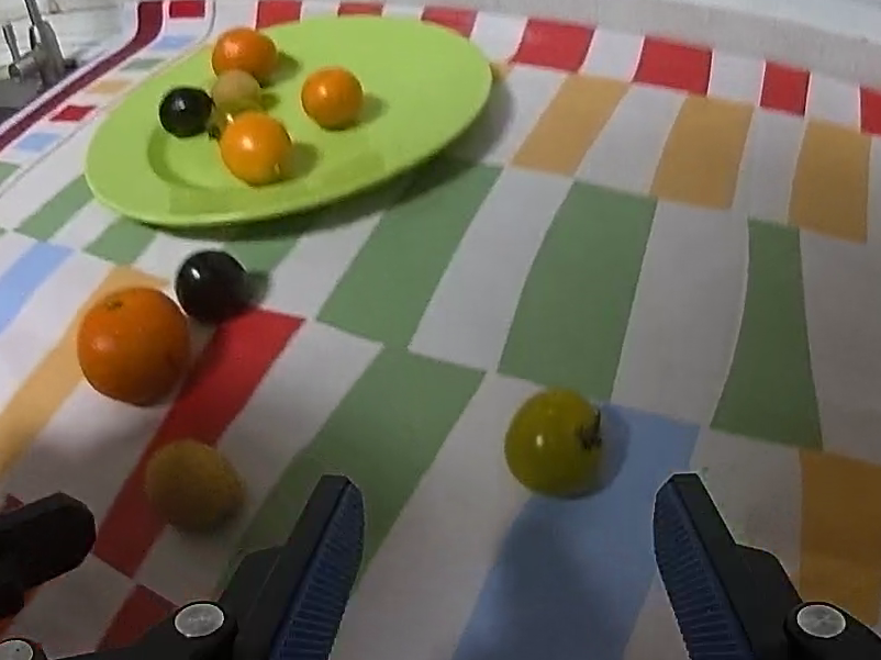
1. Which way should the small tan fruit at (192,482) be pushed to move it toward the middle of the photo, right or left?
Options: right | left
right
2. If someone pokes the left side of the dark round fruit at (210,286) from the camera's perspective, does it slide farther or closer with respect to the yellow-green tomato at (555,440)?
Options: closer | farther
closer
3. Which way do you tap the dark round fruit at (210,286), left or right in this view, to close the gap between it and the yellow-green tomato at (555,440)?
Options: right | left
right
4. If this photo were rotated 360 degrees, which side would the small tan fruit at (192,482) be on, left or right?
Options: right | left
left
